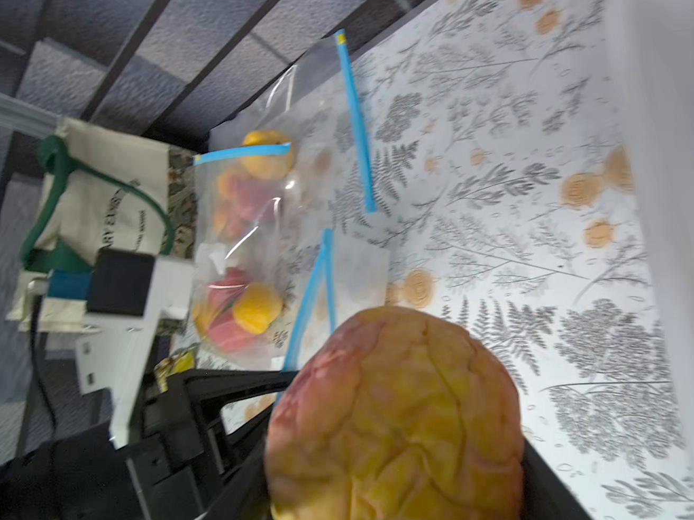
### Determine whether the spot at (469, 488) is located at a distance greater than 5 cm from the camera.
Yep.

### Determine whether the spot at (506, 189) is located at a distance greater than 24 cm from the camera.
Yep.

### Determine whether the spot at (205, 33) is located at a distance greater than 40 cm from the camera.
Yep.

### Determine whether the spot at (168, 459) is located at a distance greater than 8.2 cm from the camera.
Yep.

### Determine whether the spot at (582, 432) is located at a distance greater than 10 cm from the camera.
Yep.

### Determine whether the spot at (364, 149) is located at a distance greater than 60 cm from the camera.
Nope.

